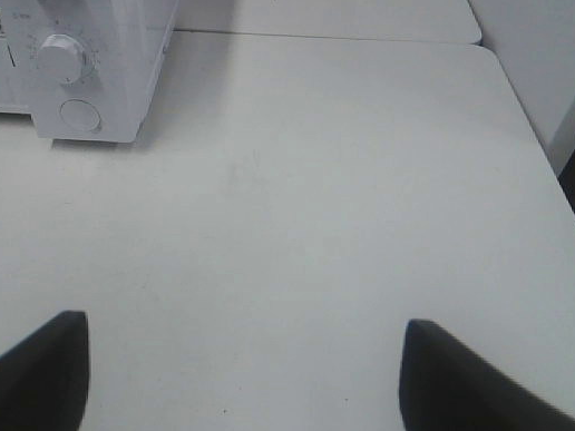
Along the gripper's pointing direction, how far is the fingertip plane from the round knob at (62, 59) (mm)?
371 mm
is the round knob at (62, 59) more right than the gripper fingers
no
